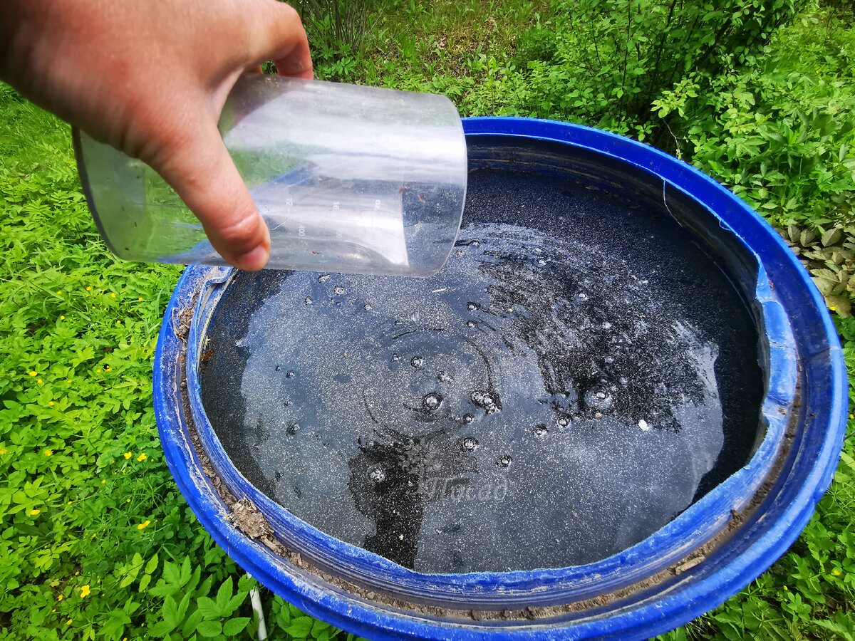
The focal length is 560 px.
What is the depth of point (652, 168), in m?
0.275
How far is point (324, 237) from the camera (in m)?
0.235
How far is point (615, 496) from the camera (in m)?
0.222
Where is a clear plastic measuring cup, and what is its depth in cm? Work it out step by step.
Position in the image: (307, 181)
Edges: (88, 195), (464, 171)
Size in pixels = sqrt((464 - 88)^2 + (195 - 171)^2) = 377 px
Physical size: about 14.5 cm
Depth = focal length * physical size / size in pixels = 560 * 14.5 / 377 = 21.5 cm
